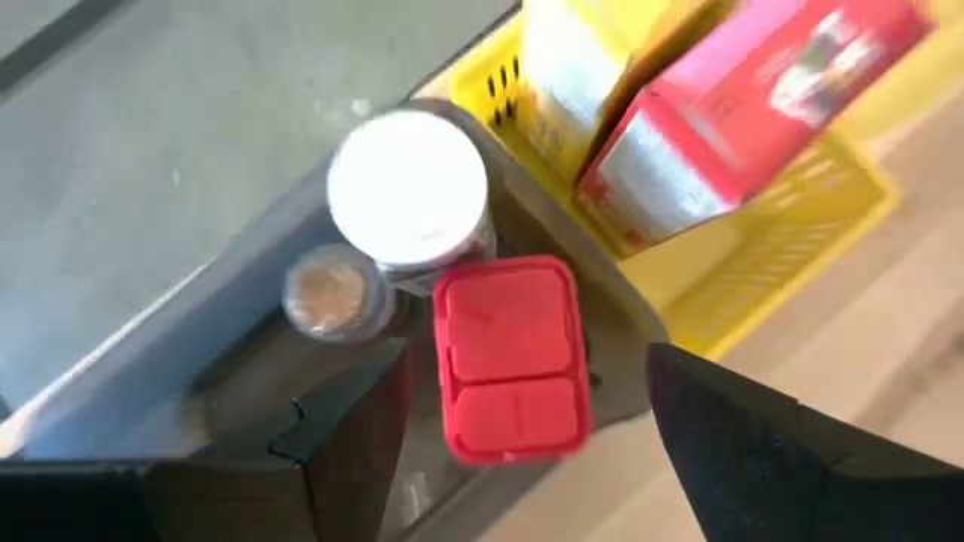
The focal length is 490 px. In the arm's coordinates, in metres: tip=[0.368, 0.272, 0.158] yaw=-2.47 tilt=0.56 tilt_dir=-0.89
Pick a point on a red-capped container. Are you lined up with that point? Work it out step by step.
Red-capped container: pixel (511, 354)
Going straight down, the gripper lands at: (519, 366)
Error right in the picture ≈ -0.002 m
Error up in the picture ≈ 0.004 m
Picture right, in the arm's axes = (cos(yaw), sin(yaw)) = (cos(-2.47), sin(-2.47)) = (-0.783, -0.622)
Picture up, in the arm's axes = (-sin(yaw), cos(yaw)) = (0.622, -0.783)
Move = error right · picture right + error up · picture up = -0.002 · (-0.783, -0.622) + 0.004 · (0.622, -0.783) = (0.004, -0.002) m
New position = tip + move = (0.368, 0.272) + (0.004, -0.002) = (0.372, 0.270) m
Length of the move = √(0.004² + (-0.002)²) = 0.004 m
Lined up (within 0.02 m)? 0.004 < 0.02, so yes
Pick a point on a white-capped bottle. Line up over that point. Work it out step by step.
White-capped bottle: pixel (408, 185)
Going straight down, the gripper lands at: (519, 366)
Error right in the picture ≈ -0.032 m
Error up in the picture ≈ 0.050 m
Picture right, in the arm's axes = (cos(yaw), sin(yaw)) = (cos(-2.47), sin(-2.47)) = (-0.783, -0.622)
Picture up, in the arm's axes = (-sin(yaw), cos(yaw)) = (0.622, -0.783)
Move = error right · picture right + error up · picture up = -0.032 · (-0.783, -0.622) + 0.050 · (0.622, -0.783) = (0.056, -0.019) m
New position = tip + move = (0.368, 0.272) + (0.056, -0.019) = (0.424, 0.253) m
Length of the move = √(0.056² + (-0.019)²) = 0.059 m
Lined up before the move (within 0.02 m)? 0.059 ≥ 0.02, so no
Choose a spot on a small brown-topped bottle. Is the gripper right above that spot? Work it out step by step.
Small brown-topped bottle: pixel (333, 291)
Going straight down, the gripper lands at: (519, 366)
Error right in the picture ≈ -0.069 m
Error up in the picture ≈ 0.029 m
Picture right, in the arm's axes = (cos(yaw), sin(yaw)) = (cos(-2.47), sin(-2.47)) = (-0.783, -0.622)
Picture up, in the arm's axes = (-sin(yaw), cos(yaw)) = (0.622, -0.783)
Move = error right · picture right + error up · picture up = -0.069 · (-0.783, -0.622) + 0.029 · (0.622, -0.783) = (0.072, 0.020) m
New position = tip + move = (0.368, 0.272) + (0.072, 0.020) = (0.440, 0.292) m
Length of the move = √(0.072² + 0.020²) = 0.075 m
Lined up (within 0.02 m)? 0.075 ≥ 0.02, so no
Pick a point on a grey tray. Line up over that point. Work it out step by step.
Grey tray: pixel (183, 378)
Going straight down, the gripper lands at: (519, 366)
Error right in the picture ≈ -0.157 m
Error up in the picture ≈ -0.003 m
Picture right, in the arm's axes = (cos(yaw), sin(yaw)) = (cos(-2.47), sin(-2.47)) = (-0.783, -0.622)
Picture up, in the arm's axes = (-sin(yaw), cos(yaw)) = (0.622, -0.783)
Move = error right · picture right + error up · picture up = -0.157 · (-0.783, -0.622) + (-0.003) · (0.622, -0.783) = (0.121, 0.100) m
New position = tip + move = (0.368, 0.272) + (0.121, 0.100) = (0.489, 0.372) m
Length of the move = √(0.121² + 0.100²) = 0.157 m
Lined up before the move (within 0.02 m)? 0.157 ≥ 0.02, so no
